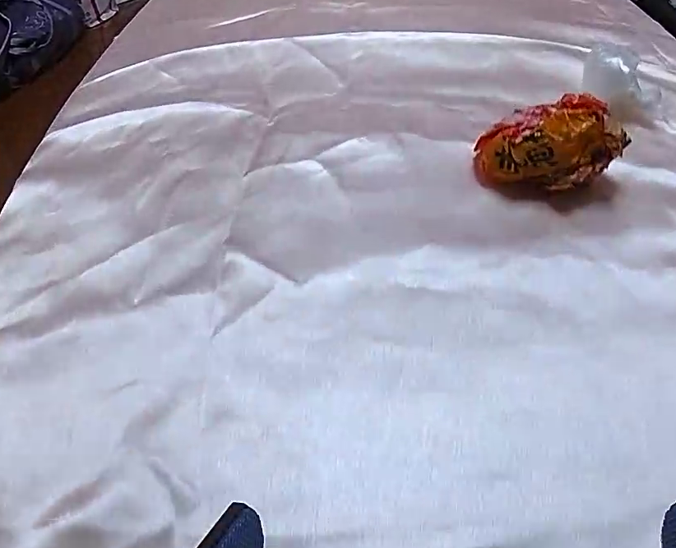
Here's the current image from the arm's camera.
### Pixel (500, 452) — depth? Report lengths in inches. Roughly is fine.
Maybe 6 in.

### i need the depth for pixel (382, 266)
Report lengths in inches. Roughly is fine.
Depth: 8 in.

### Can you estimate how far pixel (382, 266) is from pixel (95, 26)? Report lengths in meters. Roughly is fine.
I get 2.02 m.

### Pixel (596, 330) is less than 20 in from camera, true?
yes

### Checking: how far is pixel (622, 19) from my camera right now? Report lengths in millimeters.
The camera is 402 mm from pixel (622, 19).

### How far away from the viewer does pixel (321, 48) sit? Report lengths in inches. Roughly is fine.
Roughly 13 in.

